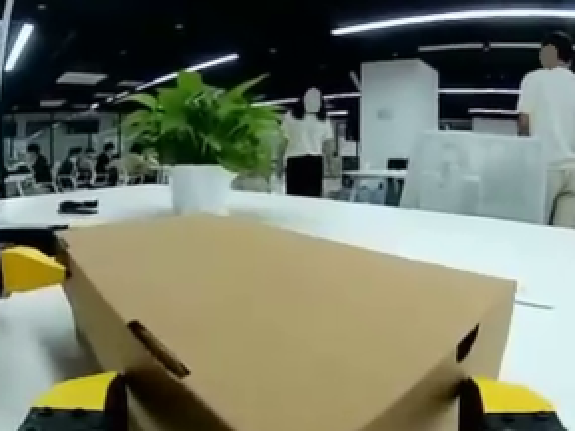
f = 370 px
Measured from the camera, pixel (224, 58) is 499.2 cm away.
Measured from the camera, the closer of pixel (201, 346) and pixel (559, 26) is pixel (201, 346).
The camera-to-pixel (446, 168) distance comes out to 105.4 cm.
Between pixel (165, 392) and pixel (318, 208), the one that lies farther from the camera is pixel (318, 208).
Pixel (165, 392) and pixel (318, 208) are 94.6 cm apart.
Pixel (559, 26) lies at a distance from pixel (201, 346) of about 492.8 cm.
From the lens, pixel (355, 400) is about 7.9 cm away.
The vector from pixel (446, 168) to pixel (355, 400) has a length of 110.0 cm.
